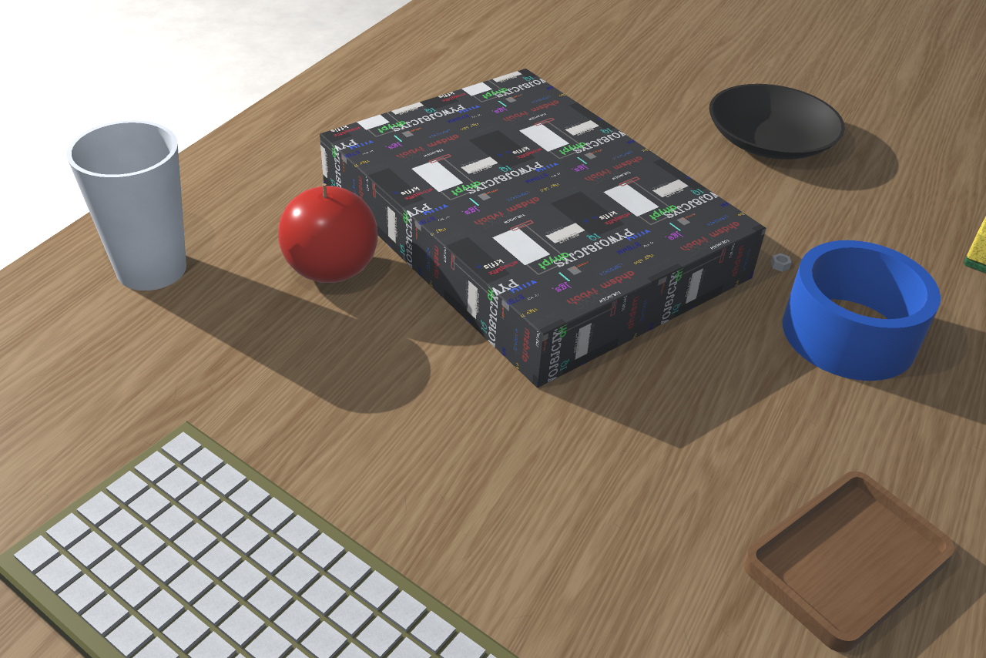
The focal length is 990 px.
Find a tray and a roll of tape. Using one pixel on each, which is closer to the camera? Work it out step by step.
Tray: pixel (847, 559), depth ≈ 55.2 cm
Roll of tape: pixel (870, 287), depth ≈ 71.2 cm
Comparison: 55.2 < 71.2
Closer to the camera: tray
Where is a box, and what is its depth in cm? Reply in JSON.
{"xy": [541, 219], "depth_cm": 70.3}
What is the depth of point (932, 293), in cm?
66.0
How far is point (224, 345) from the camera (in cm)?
66.2
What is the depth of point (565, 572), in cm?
54.1
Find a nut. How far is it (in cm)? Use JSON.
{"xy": [781, 262], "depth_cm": 74.6}
